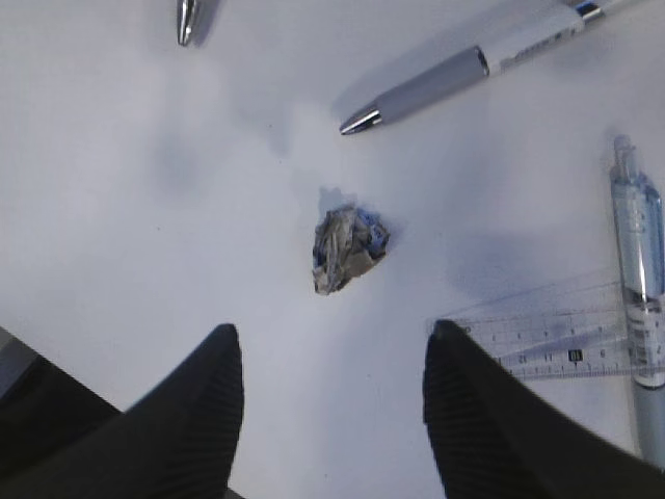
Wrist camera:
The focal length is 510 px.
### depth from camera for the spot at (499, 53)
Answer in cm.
Roughly 18 cm.

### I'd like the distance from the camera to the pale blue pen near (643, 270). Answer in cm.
The depth is 19 cm.

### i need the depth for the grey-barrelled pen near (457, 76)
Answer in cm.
Depth: 18 cm.

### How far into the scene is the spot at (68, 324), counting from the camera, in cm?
It's about 23 cm away.

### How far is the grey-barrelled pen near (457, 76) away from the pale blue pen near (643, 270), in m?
Looks like 0.10 m.

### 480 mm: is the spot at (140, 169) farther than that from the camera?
no

